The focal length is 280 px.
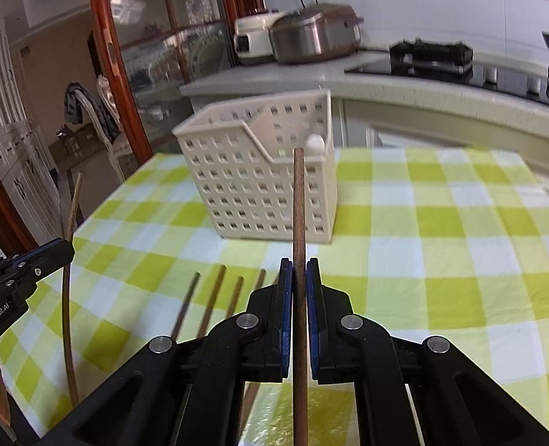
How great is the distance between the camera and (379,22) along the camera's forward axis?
0.83 meters

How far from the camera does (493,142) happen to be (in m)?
0.37

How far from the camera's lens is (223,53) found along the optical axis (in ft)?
4.27

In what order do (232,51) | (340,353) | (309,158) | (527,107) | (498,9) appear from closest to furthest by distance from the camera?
(340,353)
(309,158)
(527,107)
(498,9)
(232,51)

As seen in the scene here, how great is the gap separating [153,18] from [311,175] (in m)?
1.27

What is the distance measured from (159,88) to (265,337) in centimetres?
133.8

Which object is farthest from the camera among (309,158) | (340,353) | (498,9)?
(498,9)

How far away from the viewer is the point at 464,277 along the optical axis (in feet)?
0.72

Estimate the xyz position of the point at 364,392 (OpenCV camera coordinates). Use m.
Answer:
(0.020, 0.042, 0.055)

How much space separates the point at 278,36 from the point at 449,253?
2.853ft

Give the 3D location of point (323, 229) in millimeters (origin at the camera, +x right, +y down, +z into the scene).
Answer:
(51, 7, 286)

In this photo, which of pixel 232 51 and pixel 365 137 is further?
pixel 232 51

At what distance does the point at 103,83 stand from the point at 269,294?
3.44 metres

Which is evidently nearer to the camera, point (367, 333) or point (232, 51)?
point (367, 333)

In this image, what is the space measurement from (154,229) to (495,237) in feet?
1.51

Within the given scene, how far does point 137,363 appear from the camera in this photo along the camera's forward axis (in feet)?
0.20

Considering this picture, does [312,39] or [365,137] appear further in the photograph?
[312,39]

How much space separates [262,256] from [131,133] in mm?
1073

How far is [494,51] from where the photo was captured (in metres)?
0.58

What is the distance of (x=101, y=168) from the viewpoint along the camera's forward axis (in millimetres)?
3156

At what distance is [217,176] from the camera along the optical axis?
0.28m

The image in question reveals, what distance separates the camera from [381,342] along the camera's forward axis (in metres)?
0.07

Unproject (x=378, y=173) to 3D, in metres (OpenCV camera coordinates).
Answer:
(0.154, -0.074, 0.389)
